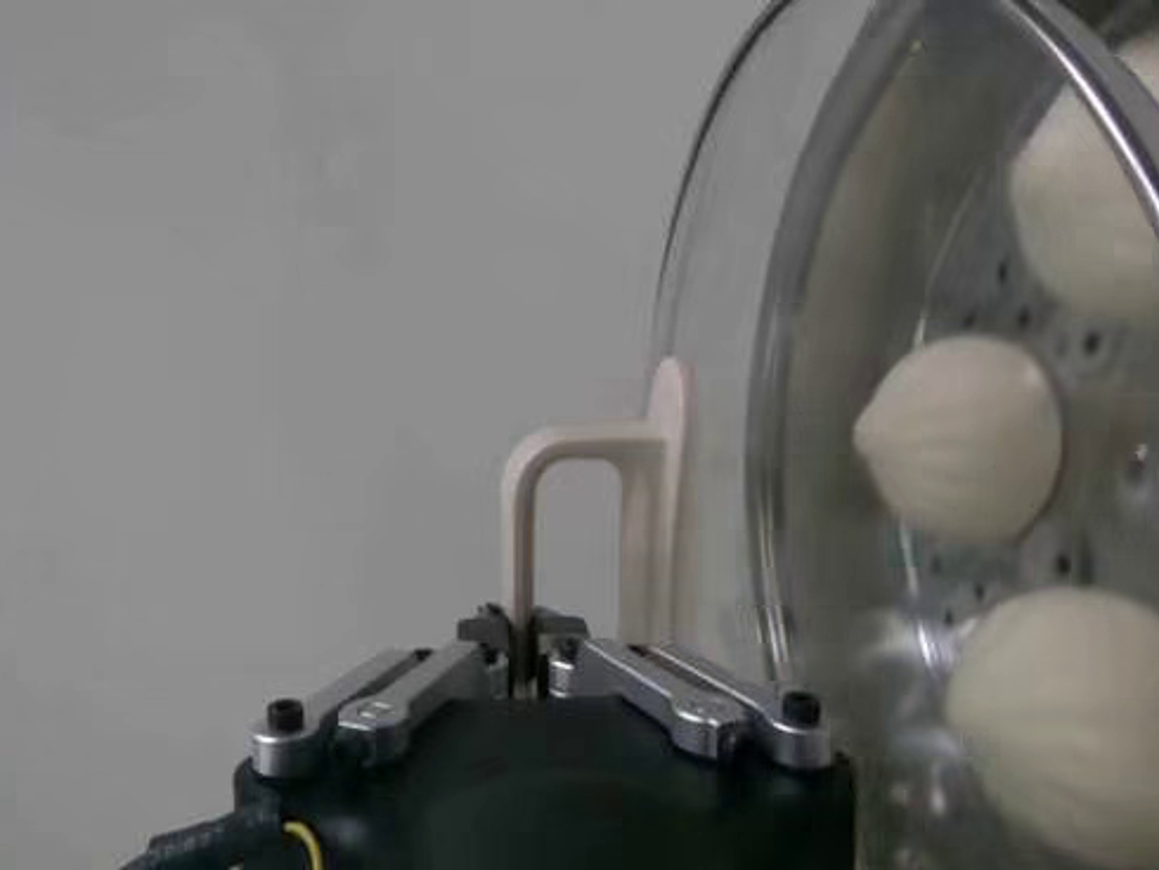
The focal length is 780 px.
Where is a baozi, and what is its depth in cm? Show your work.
Position in the image: (963, 438)
Edge pixels: (919, 528), (1011, 344)
Span in the image = √((1011 - 919)² + (528 - 344)²) = 206 px
Real span ≈ 7.4 cm
Depth = focal length · real span / span in the image = 780 · 7.4 / 206 = 28.0 cm
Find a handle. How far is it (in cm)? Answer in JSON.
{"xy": [571, 509], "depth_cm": 53.7}
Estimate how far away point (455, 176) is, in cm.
51.4
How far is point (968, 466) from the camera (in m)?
0.268
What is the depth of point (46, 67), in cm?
50.8
